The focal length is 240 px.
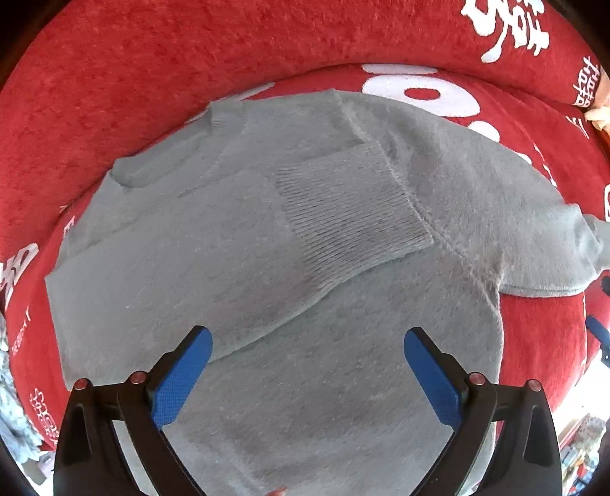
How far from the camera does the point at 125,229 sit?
18.5 cm

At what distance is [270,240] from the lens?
7.00 inches

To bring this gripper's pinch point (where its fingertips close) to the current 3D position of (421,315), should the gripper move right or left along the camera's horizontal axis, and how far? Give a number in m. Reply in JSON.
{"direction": "right", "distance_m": 0.091}

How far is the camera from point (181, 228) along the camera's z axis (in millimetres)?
185

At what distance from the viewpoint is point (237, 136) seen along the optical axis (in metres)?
0.195

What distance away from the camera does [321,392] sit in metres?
0.163

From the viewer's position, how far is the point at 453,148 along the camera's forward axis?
0.193m

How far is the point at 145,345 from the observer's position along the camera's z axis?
0.561 ft

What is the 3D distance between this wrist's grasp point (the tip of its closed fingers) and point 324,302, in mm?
44

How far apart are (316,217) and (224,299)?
9.7 cm

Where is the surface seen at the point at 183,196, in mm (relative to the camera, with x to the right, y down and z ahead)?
(-111, -55, 188)

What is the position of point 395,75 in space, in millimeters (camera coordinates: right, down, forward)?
(110, -222, 209)

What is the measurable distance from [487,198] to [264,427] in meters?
0.309

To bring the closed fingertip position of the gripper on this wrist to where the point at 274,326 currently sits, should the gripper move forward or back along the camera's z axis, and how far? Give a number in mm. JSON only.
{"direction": "forward", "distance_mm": 40}

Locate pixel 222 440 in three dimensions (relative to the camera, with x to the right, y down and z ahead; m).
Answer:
(-0.077, 0.170, 0.159)

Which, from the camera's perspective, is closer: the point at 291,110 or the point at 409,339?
the point at 409,339

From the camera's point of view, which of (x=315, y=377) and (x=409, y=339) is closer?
(x=409, y=339)

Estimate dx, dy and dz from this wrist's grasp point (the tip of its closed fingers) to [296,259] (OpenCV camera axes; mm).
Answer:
(-7, -33, 47)

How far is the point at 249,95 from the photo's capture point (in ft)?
0.705

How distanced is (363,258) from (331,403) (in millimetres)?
119

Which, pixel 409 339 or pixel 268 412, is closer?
pixel 409 339

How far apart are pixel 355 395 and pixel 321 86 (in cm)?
29.9

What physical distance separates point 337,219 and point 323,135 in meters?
0.083

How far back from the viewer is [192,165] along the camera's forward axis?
0.192 m

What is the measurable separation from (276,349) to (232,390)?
0.055 m
